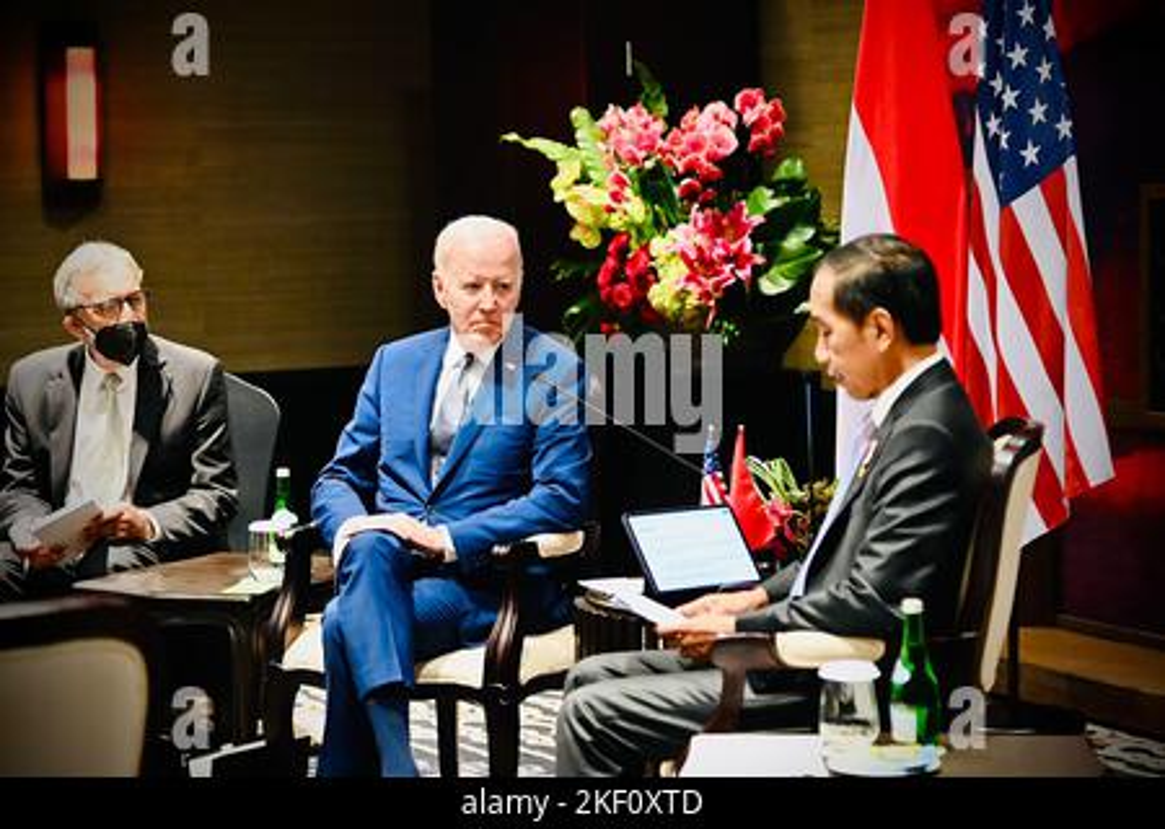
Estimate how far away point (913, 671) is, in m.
6.328
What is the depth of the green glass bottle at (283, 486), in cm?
921.1
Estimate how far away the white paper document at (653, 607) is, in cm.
713.3
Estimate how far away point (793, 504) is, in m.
9.030
